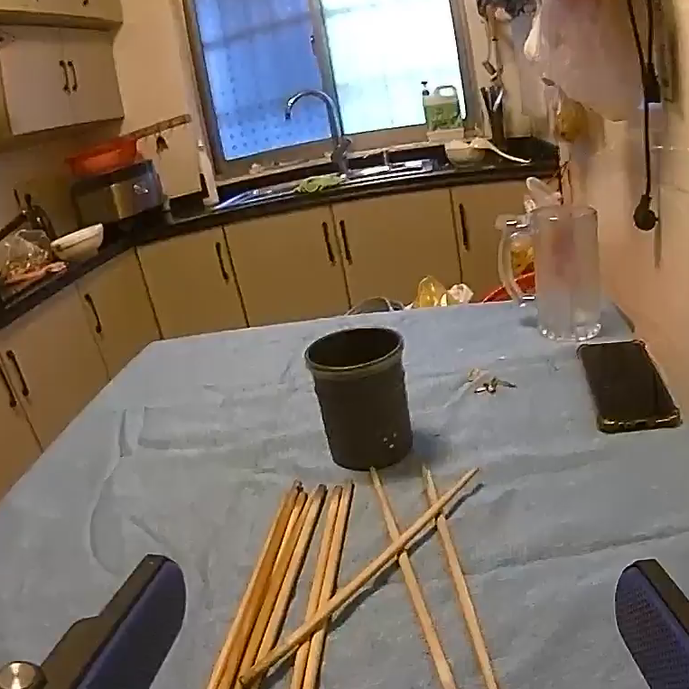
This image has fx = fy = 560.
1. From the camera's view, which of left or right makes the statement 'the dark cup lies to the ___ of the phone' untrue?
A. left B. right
B
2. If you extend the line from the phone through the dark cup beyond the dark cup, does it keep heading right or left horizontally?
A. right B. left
B
